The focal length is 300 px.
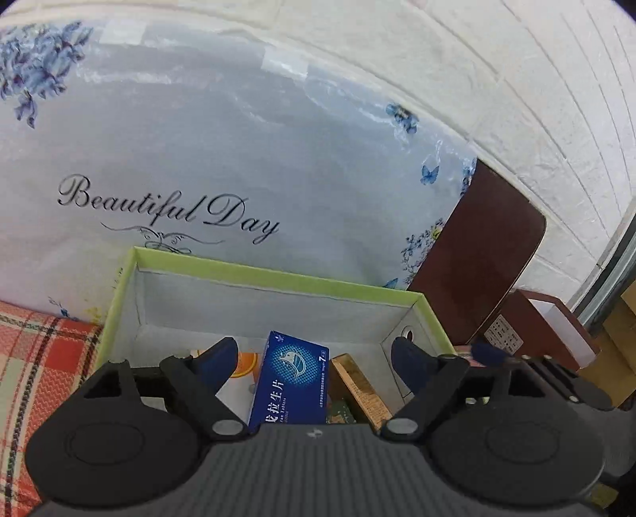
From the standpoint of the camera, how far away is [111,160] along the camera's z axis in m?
0.15

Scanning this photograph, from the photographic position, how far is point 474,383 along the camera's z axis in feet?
0.27

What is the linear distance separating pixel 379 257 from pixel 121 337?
21.7 cm

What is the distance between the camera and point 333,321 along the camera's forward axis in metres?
0.29

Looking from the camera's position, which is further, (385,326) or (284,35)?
(385,326)

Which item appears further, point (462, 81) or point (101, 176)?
point (462, 81)

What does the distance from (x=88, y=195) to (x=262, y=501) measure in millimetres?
211

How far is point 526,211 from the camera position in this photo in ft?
0.93

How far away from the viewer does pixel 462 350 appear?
0.40m

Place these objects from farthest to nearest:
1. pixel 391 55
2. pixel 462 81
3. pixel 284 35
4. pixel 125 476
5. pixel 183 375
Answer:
pixel 462 81
pixel 391 55
pixel 284 35
pixel 183 375
pixel 125 476

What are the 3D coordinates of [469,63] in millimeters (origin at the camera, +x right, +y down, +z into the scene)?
(134, -178, 183)

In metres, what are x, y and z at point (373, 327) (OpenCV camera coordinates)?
(0.064, 0.062, 0.310)

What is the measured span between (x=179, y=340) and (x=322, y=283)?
0.462ft

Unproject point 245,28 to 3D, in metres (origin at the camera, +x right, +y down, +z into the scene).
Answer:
(-0.044, -0.156, 0.141)

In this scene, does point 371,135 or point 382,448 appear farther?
point 371,135

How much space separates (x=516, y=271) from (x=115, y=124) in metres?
0.48

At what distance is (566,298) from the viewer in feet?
1.87

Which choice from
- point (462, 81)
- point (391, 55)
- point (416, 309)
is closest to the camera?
point (391, 55)

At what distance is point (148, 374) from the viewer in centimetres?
8.7

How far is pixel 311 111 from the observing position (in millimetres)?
170

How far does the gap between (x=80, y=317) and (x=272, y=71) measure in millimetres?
268

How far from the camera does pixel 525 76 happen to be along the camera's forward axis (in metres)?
0.20

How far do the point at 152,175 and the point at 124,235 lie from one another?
5.4 cm
